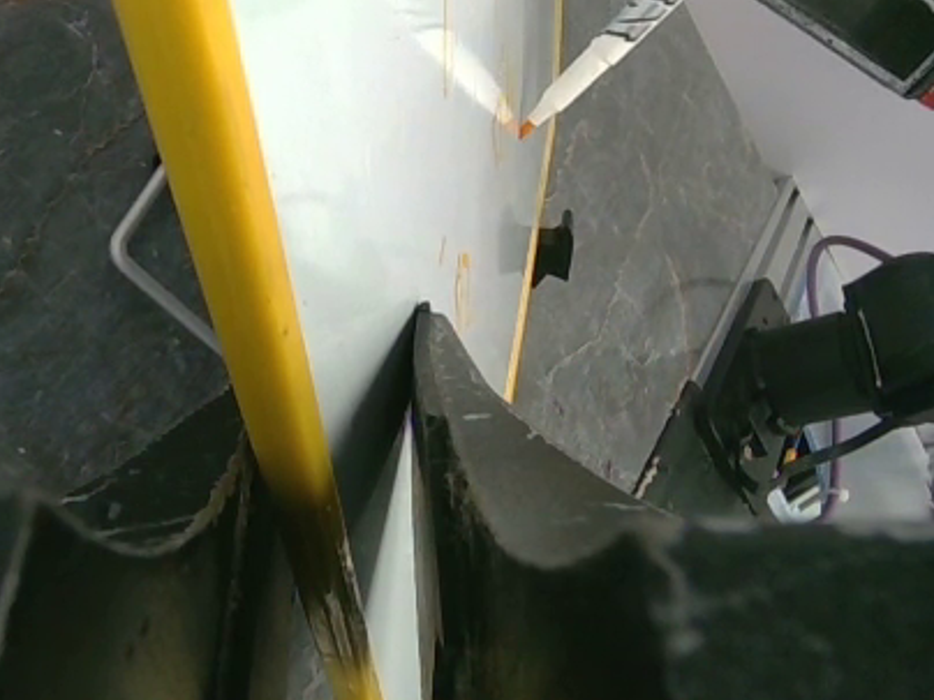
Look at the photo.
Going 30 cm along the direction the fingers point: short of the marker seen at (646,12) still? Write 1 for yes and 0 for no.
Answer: 0
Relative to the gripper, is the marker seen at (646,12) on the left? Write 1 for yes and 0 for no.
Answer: 0
